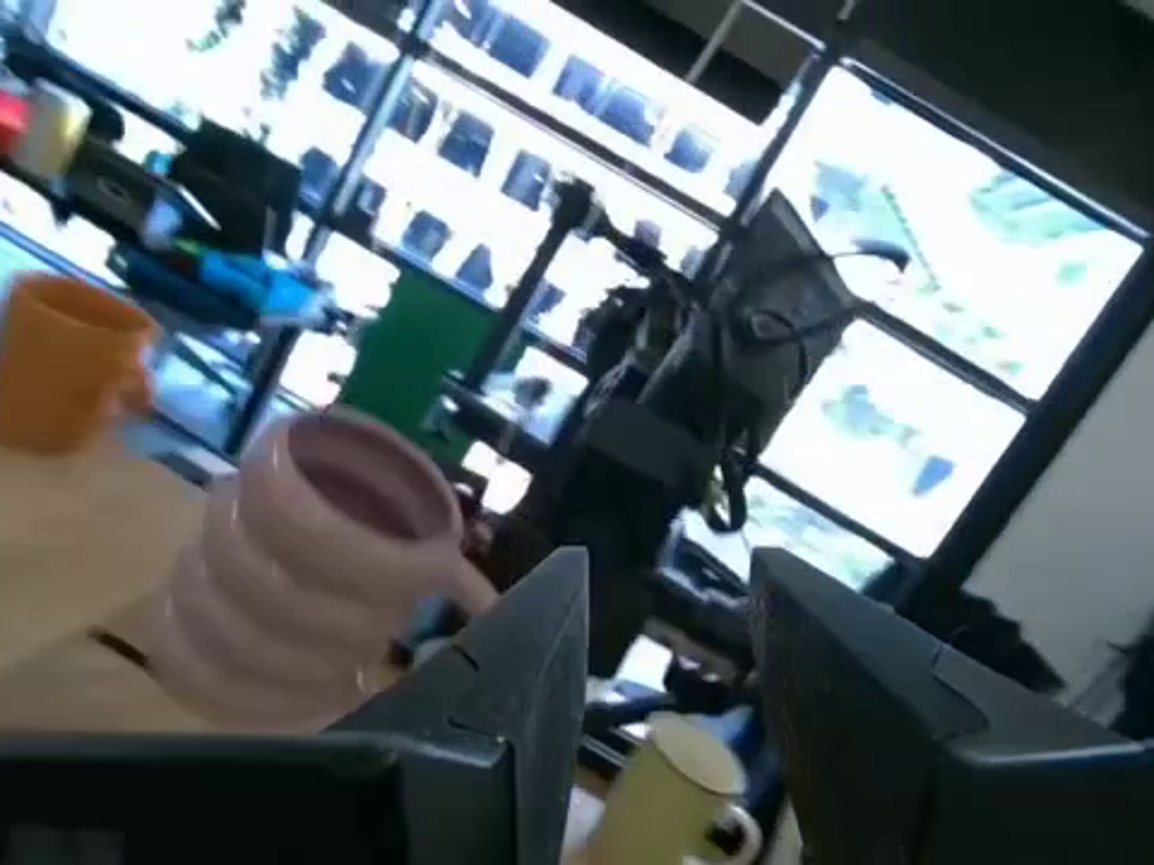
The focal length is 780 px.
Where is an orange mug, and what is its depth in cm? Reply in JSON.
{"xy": [66, 380], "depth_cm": 50.0}
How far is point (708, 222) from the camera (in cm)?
354.1
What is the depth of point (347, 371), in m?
3.371
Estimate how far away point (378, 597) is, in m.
0.291
